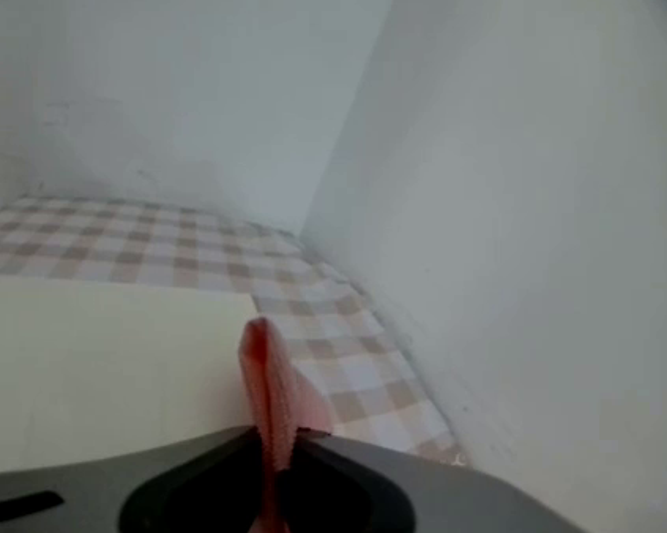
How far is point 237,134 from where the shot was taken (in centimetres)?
46.1

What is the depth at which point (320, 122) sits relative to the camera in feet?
1.744

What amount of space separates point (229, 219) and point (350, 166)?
28.1 centimetres

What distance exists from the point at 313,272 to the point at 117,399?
344mm

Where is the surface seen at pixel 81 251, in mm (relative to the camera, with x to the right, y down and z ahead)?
(-318, -36, 203)

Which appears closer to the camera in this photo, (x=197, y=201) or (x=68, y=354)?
(x=68, y=354)

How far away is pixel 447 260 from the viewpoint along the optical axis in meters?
0.322

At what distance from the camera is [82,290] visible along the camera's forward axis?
10.6cm

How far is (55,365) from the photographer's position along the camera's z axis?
0.063 meters

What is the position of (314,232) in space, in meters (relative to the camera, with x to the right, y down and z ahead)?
(-0.045, -0.084, 0.591)

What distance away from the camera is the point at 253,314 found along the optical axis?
16.9 cm

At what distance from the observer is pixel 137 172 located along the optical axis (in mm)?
387

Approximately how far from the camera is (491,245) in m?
0.277

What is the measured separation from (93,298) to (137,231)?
25.3cm

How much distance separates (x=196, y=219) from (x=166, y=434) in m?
0.425

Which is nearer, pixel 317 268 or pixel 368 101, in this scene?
pixel 317 268

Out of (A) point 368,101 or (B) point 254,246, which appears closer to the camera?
(B) point 254,246
